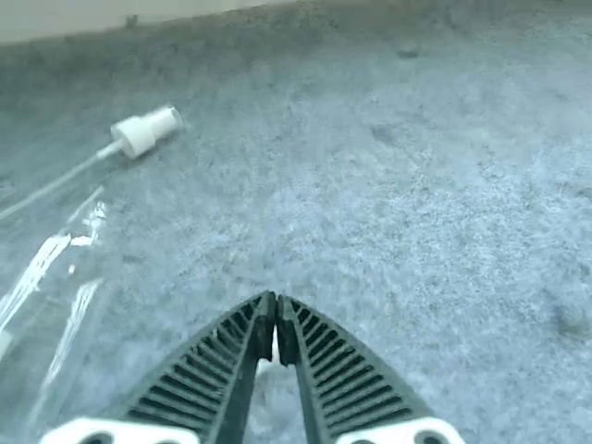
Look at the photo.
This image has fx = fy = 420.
### What's the depth of the spot at (388, 430) in this frame?
A: 73 mm
B: 36 mm
A

### What's the range from the camera to the spot at (50, 129)?
A: 1299 mm
B: 612 mm
C: 2756 mm
D: 288 mm
D

### So how far away from us is the spot at (8, 198) in this picture?
A: 1131 mm
B: 529 mm
C: 2416 mm
D: 248 mm
D

### Relative to the camera, is the spot at (293, 113) nearer than the spot at (149, 176)?
A: No
B: Yes
A

### What's the distance to the spot at (562, 415) from the camera position?
A: 172 mm
B: 354 mm
A

### How much distance separates the camera from the spot at (74, 87)?
A: 320 mm
B: 148 mm
A

### I'm wondering how far the spot at (149, 176) is from the spot at (388, 430).
A: 727 mm
B: 406 mm
C: 1303 mm
D: 227 mm
D

